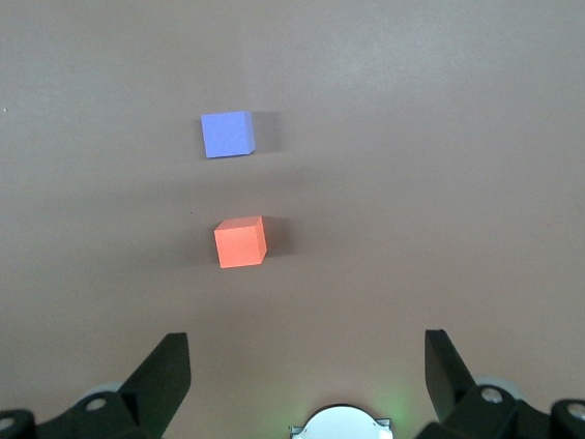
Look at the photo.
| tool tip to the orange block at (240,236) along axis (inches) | 17 |
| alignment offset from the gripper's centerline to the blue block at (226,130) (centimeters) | 13 left and 10 up |
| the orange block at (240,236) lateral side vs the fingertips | left |
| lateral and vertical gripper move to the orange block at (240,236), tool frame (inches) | 5 left and 2 down |
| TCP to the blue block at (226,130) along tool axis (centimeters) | 41 |
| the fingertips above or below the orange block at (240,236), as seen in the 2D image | below |
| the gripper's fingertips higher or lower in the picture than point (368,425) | higher |
